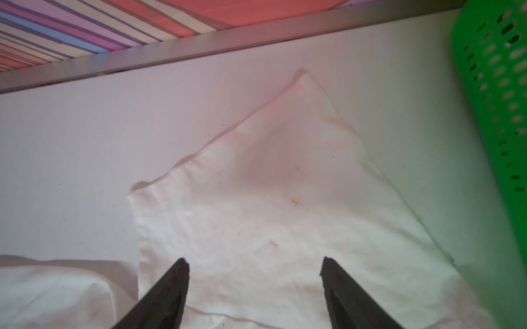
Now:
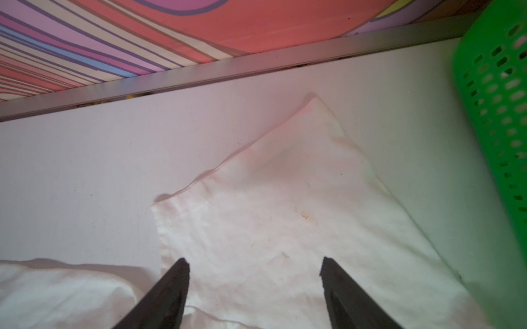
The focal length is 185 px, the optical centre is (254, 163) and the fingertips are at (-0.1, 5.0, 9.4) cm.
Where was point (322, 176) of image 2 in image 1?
[313, 159]
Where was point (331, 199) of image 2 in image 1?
[322, 183]
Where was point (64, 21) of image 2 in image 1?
out of view
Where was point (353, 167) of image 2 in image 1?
[346, 149]
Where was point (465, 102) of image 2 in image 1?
[464, 78]
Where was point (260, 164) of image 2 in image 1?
[246, 147]
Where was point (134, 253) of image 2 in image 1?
[110, 246]
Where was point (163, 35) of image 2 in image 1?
[136, 2]
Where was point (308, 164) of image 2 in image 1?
[298, 146]
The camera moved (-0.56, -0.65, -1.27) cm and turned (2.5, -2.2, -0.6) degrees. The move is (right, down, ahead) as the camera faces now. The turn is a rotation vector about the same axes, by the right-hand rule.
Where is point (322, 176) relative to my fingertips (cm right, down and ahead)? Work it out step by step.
In image 1: (313, 159)
Lens distortion: small
Without the rotation = (313, 159) rotated by (-2.5, 2.2, 0.6) degrees = (321, 168)
Disparity in y = 168 − 176 = -8 px, too small to triangulate
Depth ≈ 16.1 cm
Right of the camera = (x − centre x) × depth ÷ focal length = (322 − 254) × 16.1 ÷ 185 = 5.9 cm
Down from the camera = (y − centre y) × depth ÷ focal length = (176 − 163) × 16.1 ÷ 185 = 1.1 cm
Offset = (right, down, depth) − fingertips = (5.9, 1.1, 16.1) − (-0.1, 5.0, 9.4) = (6.0, -3.9, 6.7) cm
Would closing now pinch that exact spot? no
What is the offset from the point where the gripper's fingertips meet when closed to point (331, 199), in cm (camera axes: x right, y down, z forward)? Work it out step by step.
In image 1: (322, 183)
Lens distortion: small
Without the rotation = (322, 183) rotated by (-2.5, 2.2, 0.6) degrees = (330, 192)
Disparity in y = 192 − 199 = -7 px, too small to triangulate
Depth ≈ 15.7 cm
Right of the camera ≈ 6.6 cm
Down from the camera ≈ 2.8 cm
Offset = (right, down, depth) − fingertips = (6.6, 2.8, 15.7) − (-0.1, 5.0, 9.4) = (6.7, -2.2, 6.3) cm
Would closing now pinch that exact spot? no
